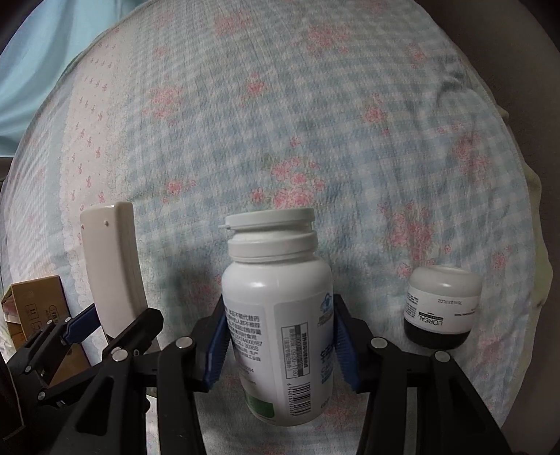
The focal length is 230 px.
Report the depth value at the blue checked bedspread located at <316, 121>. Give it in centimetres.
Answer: ~18.0 cm
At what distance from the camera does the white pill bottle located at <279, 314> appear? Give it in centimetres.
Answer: ~8.3 cm
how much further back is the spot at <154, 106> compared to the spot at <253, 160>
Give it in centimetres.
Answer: ~2.9 cm
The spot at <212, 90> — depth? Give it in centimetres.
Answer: ~20.5 cm
